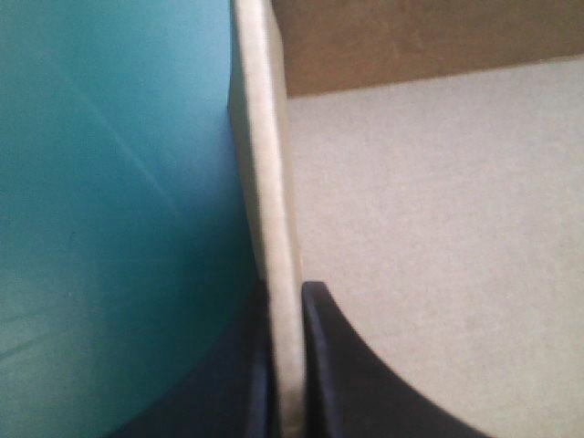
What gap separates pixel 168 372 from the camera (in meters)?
0.17

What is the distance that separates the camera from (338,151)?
165 millimetres

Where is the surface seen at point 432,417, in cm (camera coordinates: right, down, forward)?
(2.0, 3.0, 6.3)

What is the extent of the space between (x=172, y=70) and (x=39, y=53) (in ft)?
0.14

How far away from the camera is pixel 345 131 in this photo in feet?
0.54

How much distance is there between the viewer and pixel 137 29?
0.16 metres

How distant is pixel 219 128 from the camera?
167 millimetres

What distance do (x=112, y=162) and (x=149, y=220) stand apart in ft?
0.08

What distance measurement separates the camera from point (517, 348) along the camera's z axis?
173mm

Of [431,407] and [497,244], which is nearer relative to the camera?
[431,407]

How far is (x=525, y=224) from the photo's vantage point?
6.74 inches

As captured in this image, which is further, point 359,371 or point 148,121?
point 148,121

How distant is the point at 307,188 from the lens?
0.17 metres

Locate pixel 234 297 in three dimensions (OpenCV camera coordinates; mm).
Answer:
(-21, 38, 171)

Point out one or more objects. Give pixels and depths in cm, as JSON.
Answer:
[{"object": "teal-green cover", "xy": [110, 182], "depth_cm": 16.2}]
